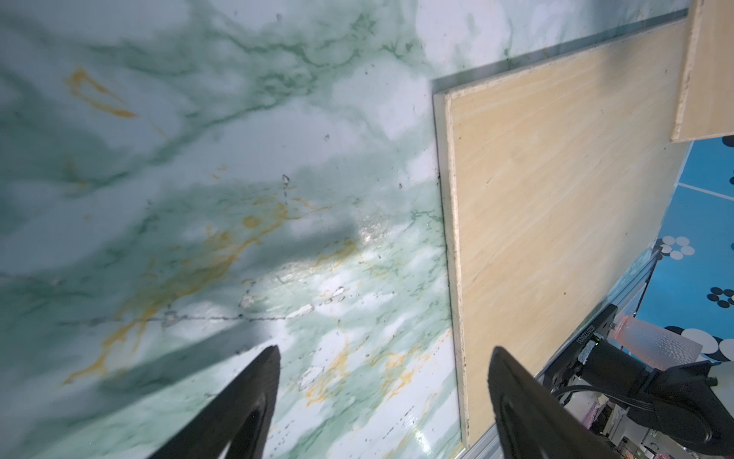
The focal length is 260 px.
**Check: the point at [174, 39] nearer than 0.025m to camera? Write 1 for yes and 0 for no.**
0

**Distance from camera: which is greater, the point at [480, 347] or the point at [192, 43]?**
The point at [480, 347]

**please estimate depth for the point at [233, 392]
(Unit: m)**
0.07m

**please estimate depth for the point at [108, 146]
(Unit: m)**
0.06m

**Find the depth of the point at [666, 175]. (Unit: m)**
0.36m

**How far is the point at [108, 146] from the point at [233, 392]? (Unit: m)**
0.07m

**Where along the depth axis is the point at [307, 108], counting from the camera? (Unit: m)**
0.08m

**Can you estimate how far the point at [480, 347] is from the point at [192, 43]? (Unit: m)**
0.23m

